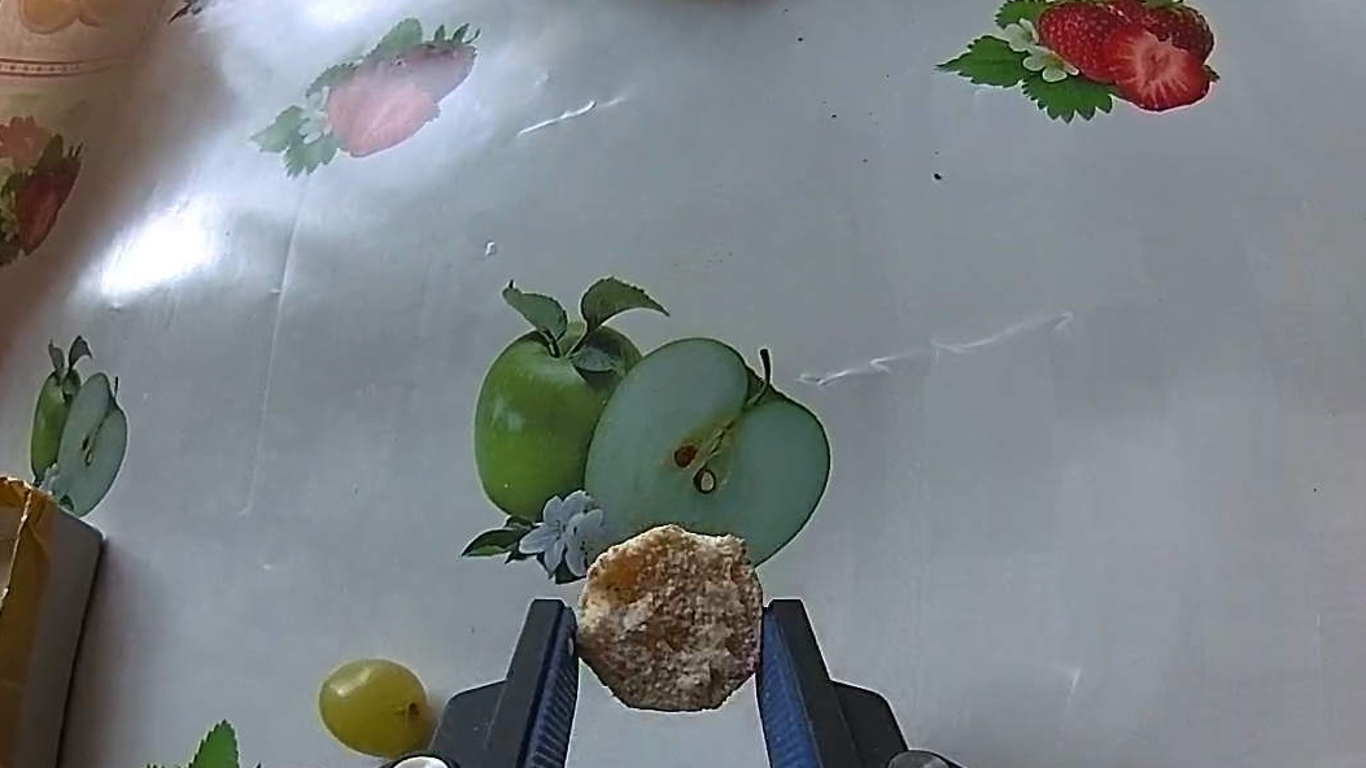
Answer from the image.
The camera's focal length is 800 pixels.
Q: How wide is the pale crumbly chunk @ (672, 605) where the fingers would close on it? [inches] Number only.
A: 1
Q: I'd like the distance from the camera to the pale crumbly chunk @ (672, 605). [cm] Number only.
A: 12
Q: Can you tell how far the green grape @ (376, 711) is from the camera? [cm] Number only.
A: 17
